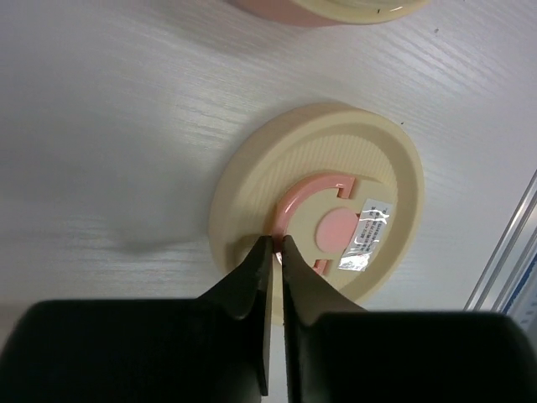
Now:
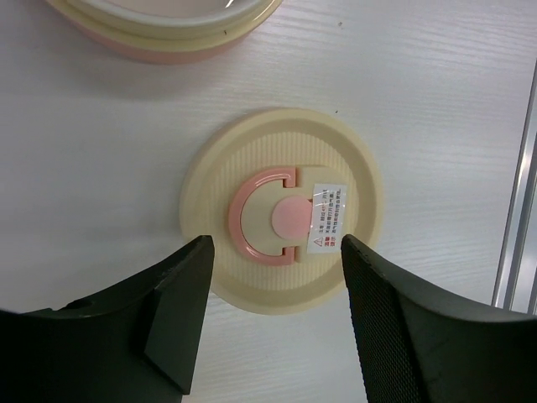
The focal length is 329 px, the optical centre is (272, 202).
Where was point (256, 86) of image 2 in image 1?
[339, 74]
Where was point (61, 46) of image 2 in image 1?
out of view
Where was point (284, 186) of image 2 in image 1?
[338, 196]
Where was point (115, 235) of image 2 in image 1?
[132, 213]
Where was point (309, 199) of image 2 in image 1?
[357, 213]
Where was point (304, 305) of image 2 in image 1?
hidden
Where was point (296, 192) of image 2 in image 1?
[347, 204]
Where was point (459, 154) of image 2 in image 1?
[478, 190]
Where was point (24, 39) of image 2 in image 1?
out of view
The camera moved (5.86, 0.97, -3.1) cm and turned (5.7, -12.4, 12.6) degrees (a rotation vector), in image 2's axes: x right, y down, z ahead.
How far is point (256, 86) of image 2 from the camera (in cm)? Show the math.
In image 1: (339, 74)
Lens distortion: small
Corrected for the turn = (339, 74) rotated by (-5.7, 12.4, -12.6) degrees = (386, 84)
Disparity in x = 386 - 256 = 130 px
Pixels from centre = 386 - 272 = 114 px
Depth = (focal length * move right - pixels from centre * move ahead) / disparity = (329 * 5.86 - 114 * (-3.1)) / 130 = (1927.94 - (-353.4)) / 130 = 2281.34 / 130 = 17.5 cm
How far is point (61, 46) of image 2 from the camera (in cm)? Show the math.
In image 1: out of view, so can't triangulate
Depth: about 14.6 cm
